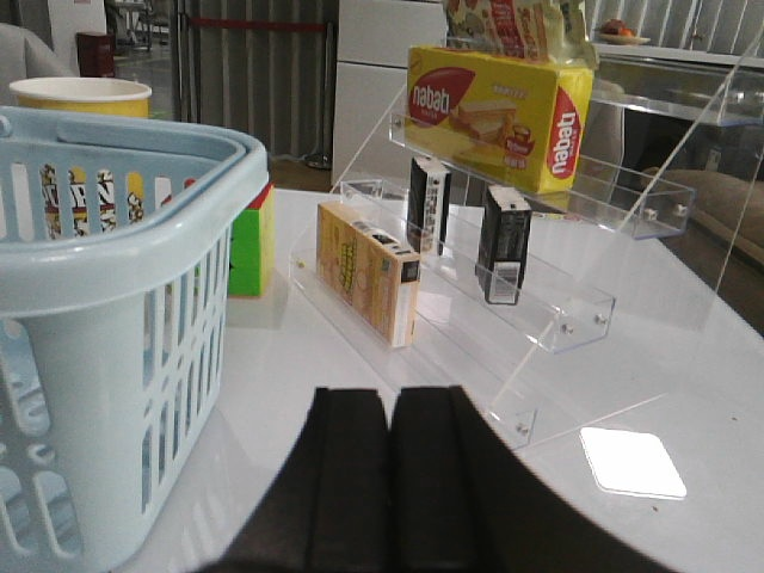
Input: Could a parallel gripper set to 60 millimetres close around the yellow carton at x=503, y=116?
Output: no
